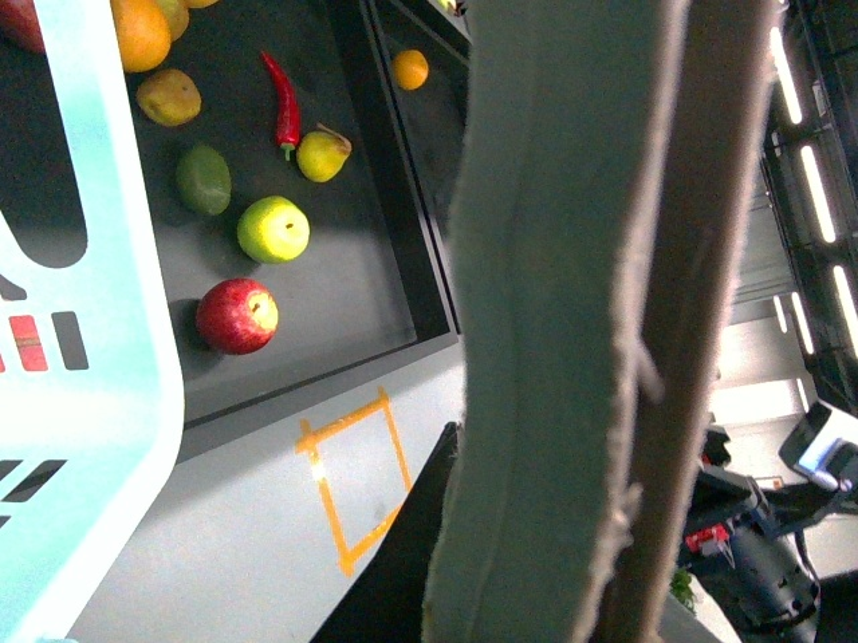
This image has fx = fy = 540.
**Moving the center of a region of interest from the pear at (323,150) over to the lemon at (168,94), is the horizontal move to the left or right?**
left

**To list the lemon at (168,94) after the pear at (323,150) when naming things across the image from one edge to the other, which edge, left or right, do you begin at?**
right

